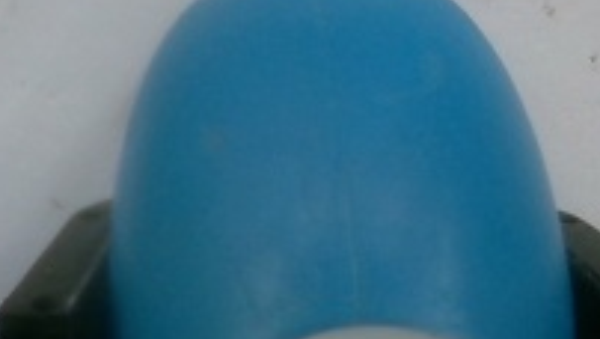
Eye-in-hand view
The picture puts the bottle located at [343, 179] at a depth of 0.077 meters.
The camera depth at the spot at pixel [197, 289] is 0.075 meters.
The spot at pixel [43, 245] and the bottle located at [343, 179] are 0.180 meters apart.
